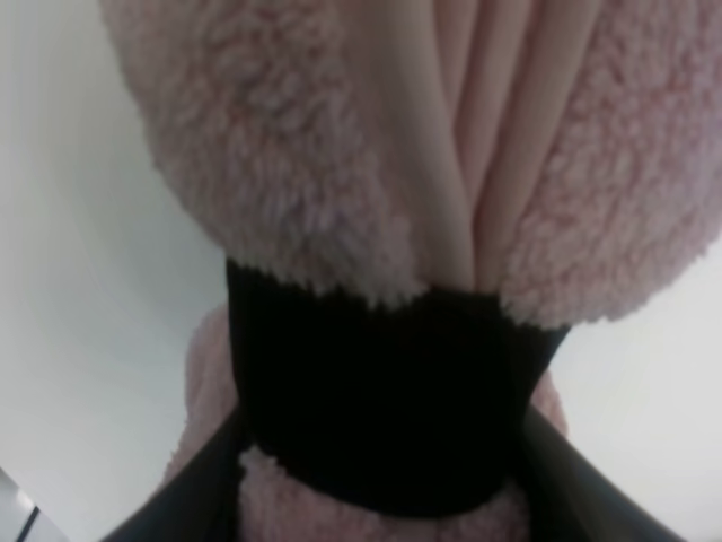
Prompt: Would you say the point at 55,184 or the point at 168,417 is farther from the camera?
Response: point at 168,417

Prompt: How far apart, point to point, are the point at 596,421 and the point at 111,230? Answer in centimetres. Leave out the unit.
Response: 16.9

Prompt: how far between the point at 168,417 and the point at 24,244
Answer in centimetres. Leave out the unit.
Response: 7.5

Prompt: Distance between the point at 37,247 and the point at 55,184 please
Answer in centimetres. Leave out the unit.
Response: 2.2

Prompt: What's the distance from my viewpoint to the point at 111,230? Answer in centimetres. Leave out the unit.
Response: 20.4

